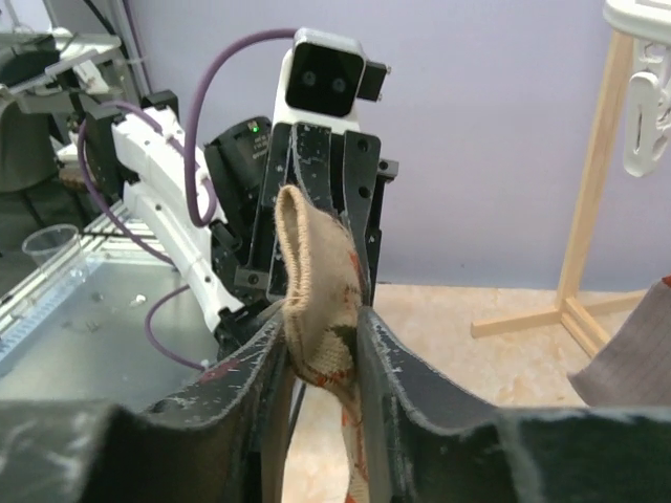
The cuff near (319, 272) is at a depth of 5.3 inches.
The Euclidean distance from the spot at pixel (189, 377) to the cuff near (319, 272) measures 21.6 inches.
In camera coordinates, the spot at pixel (189, 377) has a depth of 24.4 inches.
Behind the spot at pixel (567, 396), at a greater camera distance, sits the spot at pixel (50, 373), by 4.0 inches.
For the spot at pixel (589, 202) versus the spot at pixel (267, 66), the deeper object is the spot at pixel (267, 66).
